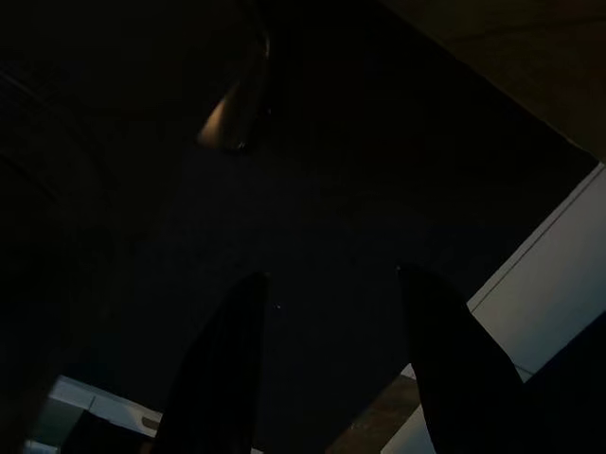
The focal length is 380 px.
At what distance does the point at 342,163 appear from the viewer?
579 mm

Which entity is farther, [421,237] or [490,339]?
[421,237]

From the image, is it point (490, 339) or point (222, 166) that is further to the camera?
point (222, 166)

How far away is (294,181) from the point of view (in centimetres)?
59.3

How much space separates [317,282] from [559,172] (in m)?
0.416

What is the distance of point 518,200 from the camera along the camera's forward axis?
60.6cm

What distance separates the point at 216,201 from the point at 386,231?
275mm

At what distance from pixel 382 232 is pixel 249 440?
563 millimetres

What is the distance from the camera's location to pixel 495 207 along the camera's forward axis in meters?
0.609

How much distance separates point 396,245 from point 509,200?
0.191 metres

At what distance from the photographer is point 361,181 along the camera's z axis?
1.933 feet

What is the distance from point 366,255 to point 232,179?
25.0 cm

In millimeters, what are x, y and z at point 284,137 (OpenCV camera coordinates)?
(-30, -120, 564)

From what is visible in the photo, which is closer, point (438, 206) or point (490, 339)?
point (490, 339)

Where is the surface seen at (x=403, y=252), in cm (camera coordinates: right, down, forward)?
(16.1, 5.3, 62.8)

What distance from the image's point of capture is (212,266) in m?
0.641

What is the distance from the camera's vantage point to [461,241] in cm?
63.4

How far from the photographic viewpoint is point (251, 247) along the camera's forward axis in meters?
0.631

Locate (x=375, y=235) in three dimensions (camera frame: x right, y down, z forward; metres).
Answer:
(0.113, 0.026, 0.620)

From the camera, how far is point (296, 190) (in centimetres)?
60.0

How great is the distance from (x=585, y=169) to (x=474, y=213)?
178mm
